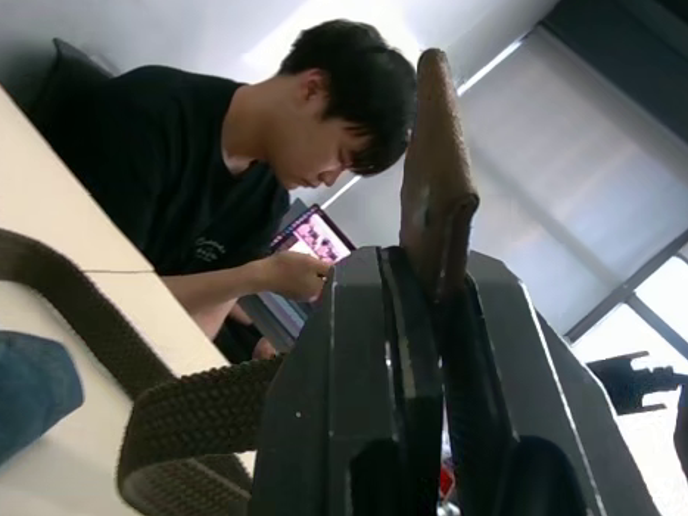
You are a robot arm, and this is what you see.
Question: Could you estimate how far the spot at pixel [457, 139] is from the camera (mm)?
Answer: About 70 mm from the camera.

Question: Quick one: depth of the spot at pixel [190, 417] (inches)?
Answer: Estimated at 6.3 in.

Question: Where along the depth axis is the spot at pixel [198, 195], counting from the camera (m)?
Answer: About 0.936 m from the camera.

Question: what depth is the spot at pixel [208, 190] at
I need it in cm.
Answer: The camera is 94.1 cm from the spot at pixel [208, 190].

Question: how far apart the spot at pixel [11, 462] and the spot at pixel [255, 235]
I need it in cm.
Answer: Around 81.4 cm.

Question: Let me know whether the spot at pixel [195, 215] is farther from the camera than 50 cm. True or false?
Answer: true

